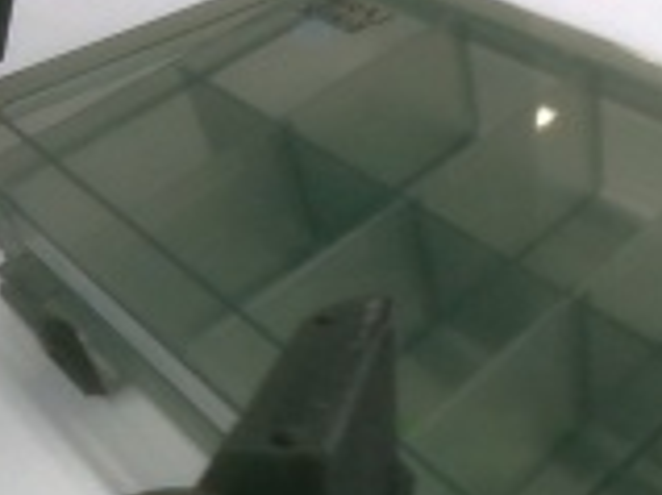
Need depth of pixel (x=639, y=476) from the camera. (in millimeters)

Estimated at 177 mm.

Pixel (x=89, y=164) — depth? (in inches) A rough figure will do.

Depth: 10 in.

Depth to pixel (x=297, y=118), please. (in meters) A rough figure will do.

Estimated at 0.23 m.

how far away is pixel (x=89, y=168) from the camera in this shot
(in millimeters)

258 mm from the camera.

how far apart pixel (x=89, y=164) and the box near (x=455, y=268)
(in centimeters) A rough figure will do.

Best guess: 11 cm.

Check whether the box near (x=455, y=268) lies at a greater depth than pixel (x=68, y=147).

no

